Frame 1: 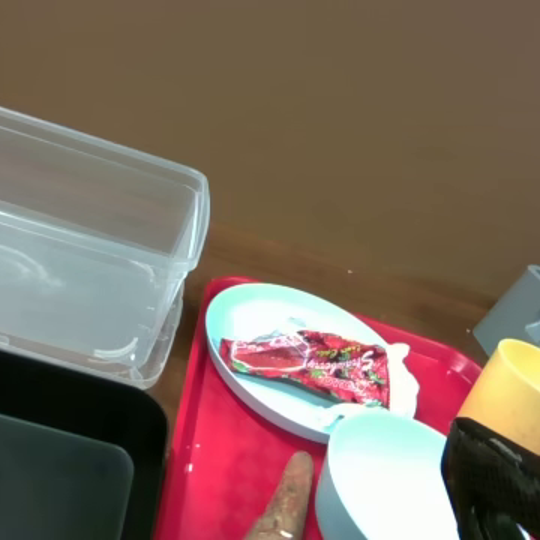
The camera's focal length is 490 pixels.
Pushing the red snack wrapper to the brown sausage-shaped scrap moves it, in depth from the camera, closer
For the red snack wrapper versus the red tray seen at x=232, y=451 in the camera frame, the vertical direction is up.
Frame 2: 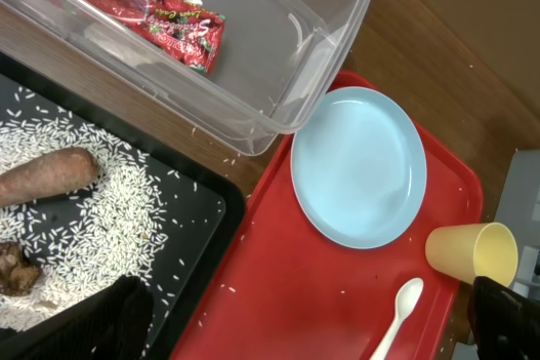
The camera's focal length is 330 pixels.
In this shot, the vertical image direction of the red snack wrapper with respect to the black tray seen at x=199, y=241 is up.
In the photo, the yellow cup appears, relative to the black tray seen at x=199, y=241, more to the right.
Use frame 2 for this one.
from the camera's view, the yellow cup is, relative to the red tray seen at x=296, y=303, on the right.
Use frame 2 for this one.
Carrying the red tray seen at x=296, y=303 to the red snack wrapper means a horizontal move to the left in the frame.
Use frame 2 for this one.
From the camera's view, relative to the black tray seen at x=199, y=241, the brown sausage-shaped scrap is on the left.
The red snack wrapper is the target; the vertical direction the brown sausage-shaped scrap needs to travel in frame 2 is up.
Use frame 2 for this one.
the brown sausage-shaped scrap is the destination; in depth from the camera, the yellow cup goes closer
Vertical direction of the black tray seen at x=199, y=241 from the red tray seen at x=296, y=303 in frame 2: up
